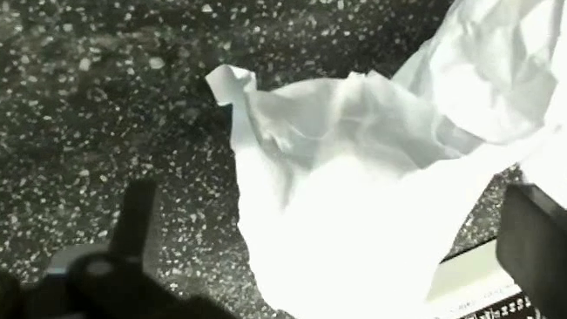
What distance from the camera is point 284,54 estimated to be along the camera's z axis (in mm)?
230

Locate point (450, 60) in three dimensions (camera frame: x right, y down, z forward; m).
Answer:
(0.050, -0.030, 0.199)

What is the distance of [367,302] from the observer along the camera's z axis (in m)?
0.236

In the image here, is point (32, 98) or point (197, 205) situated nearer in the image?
point (32, 98)

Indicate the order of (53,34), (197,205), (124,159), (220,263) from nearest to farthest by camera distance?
(53,34) → (124,159) → (197,205) → (220,263)

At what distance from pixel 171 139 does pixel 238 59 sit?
4.1cm

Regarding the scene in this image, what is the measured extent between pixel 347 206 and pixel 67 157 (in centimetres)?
10.3

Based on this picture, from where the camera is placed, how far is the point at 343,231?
0.223 m

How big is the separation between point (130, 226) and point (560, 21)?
125 mm

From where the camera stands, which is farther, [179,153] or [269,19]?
[179,153]

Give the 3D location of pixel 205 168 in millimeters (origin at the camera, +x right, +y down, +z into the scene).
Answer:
(-31, 4, 255)

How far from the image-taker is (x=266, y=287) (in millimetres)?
242

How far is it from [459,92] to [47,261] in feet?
0.578

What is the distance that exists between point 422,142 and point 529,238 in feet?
0.155

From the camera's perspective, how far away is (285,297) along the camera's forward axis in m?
0.240

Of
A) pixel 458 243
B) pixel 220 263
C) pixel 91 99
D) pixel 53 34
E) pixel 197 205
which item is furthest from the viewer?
pixel 458 243

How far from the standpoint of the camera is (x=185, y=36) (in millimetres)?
213

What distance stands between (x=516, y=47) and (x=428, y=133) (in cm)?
3.3

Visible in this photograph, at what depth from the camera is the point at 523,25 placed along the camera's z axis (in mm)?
183

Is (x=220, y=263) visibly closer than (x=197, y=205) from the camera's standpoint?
No

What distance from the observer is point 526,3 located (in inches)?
7.28

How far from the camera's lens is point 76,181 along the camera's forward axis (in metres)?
0.239

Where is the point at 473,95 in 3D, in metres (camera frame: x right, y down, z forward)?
(0.054, -0.019, 0.192)
